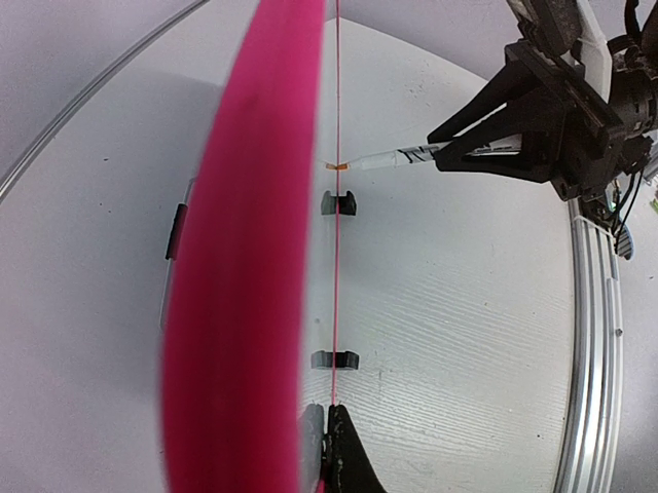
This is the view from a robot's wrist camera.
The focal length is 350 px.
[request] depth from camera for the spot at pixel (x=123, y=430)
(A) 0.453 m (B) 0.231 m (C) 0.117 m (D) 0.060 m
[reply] B
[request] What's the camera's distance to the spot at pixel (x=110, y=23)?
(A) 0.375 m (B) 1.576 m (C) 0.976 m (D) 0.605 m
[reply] A
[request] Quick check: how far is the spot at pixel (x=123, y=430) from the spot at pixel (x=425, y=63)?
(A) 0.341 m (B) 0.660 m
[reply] B
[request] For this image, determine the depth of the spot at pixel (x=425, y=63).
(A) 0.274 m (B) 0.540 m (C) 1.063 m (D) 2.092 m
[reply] B
